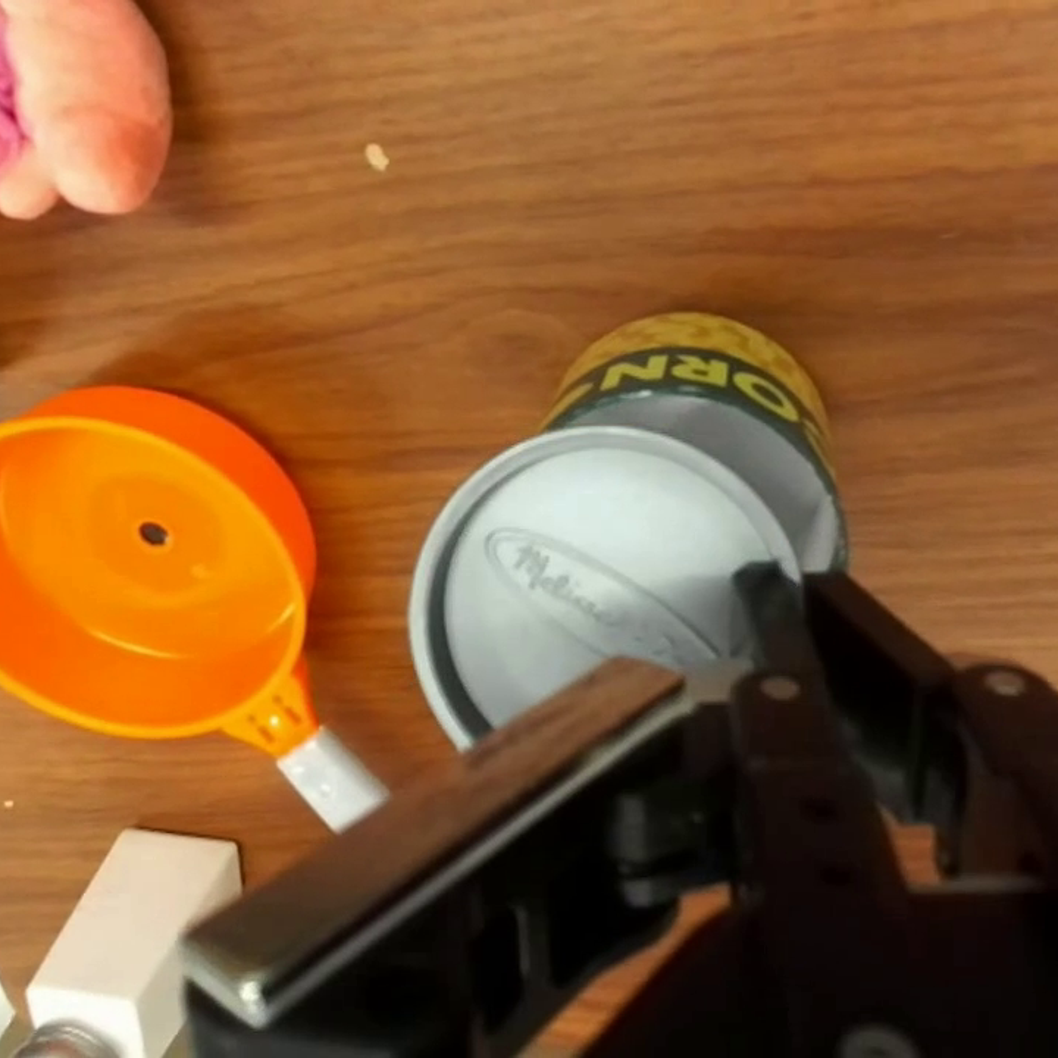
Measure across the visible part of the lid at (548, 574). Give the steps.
Physical size ≈ 6.1 cm
Edges: (412, 620), (762, 504)
Size in the image = sqrt((762 - 412)^2 + (620 - 504)^2) = 369 px
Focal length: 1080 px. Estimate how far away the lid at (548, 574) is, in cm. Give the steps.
Depth = focal length * physical size / size in the image = 1080 * 6.1 / 369 = 17.9 cm
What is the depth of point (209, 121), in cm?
22.9
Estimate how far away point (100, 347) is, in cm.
25.4
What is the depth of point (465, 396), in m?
0.247
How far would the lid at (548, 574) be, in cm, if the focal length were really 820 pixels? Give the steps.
Depth = focal length * physical size / size in the image = 820 * 6.1 / 369 = 13.6 cm
